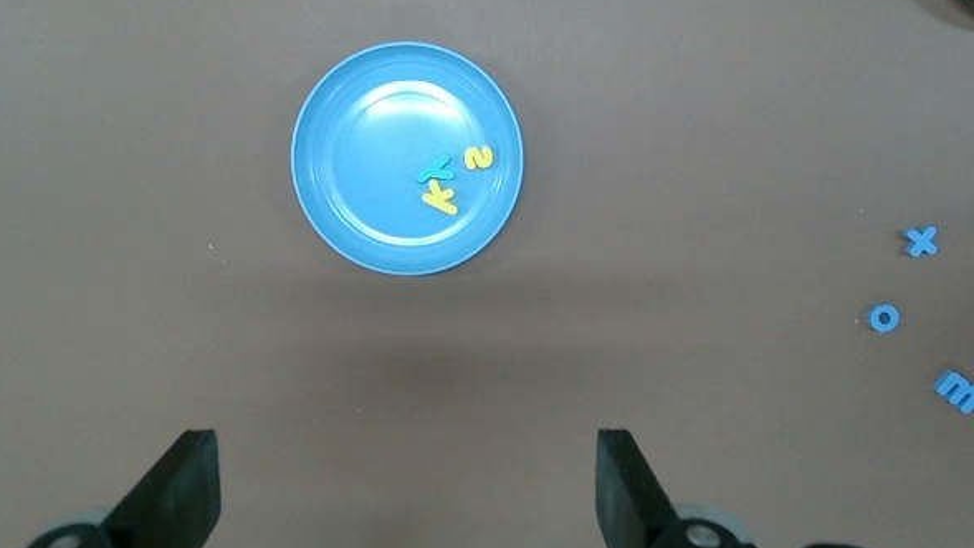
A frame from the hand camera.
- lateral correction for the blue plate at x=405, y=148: left
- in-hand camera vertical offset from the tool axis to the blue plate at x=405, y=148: up 73 millimeters
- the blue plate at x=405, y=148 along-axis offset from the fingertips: 404 millimeters
